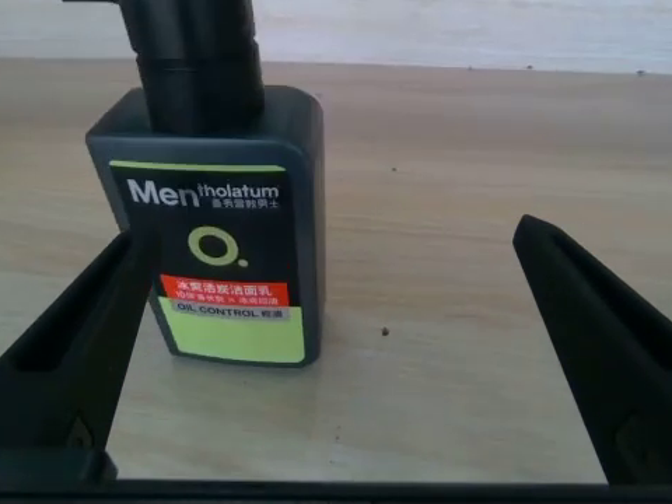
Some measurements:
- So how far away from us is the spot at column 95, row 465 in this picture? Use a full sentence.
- Relative to the camera, the spot at column 95, row 465 sits at a depth of 2.3 in.
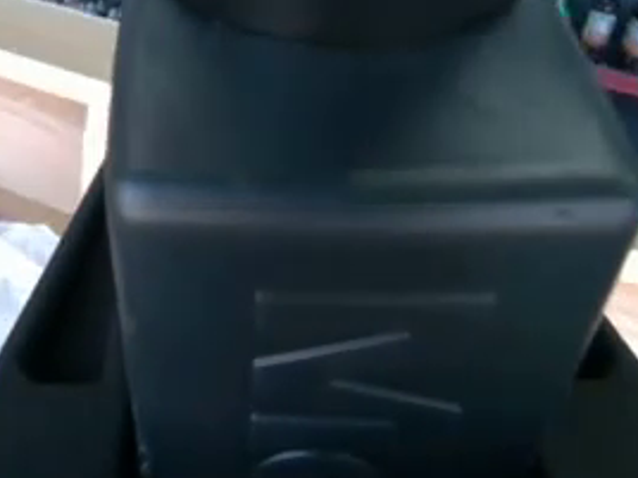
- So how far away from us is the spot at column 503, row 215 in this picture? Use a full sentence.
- Relative to the camera, the spot at column 503, row 215 sits at a depth of 2.1 in.
